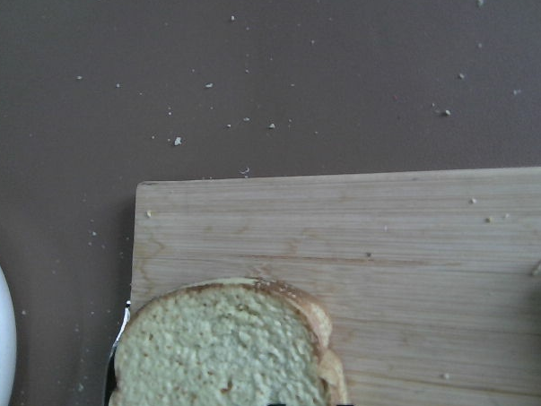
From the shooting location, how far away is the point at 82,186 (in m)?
0.262

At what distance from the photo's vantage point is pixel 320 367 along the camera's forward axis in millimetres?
170

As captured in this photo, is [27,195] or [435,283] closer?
[435,283]

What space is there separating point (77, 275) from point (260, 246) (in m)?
0.128

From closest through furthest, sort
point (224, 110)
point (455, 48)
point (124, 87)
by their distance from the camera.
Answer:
point (455, 48) → point (224, 110) → point (124, 87)

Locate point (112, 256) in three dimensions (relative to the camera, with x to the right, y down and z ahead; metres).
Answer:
(-0.094, 0.032, 0.248)

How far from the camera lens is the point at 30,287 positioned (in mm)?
267

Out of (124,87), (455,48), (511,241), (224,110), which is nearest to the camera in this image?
(511,241)

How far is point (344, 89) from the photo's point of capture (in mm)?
211

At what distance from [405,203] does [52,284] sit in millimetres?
218

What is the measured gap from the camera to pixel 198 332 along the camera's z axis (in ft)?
0.617

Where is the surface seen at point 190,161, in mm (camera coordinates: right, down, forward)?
(-46, -24, 237)

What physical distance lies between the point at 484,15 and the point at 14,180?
0.297 metres

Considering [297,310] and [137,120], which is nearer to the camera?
[297,310]

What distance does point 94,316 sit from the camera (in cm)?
24.8

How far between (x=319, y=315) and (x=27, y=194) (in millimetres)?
215

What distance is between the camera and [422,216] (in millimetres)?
179

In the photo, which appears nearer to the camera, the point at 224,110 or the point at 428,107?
the point at 428,107

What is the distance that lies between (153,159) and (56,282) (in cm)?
10.1

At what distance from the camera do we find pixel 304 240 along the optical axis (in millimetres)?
195

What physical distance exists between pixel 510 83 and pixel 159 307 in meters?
0.190

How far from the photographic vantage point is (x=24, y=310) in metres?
0.267

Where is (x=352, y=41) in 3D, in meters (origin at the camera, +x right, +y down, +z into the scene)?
(0.042, -0.083, 0.212)
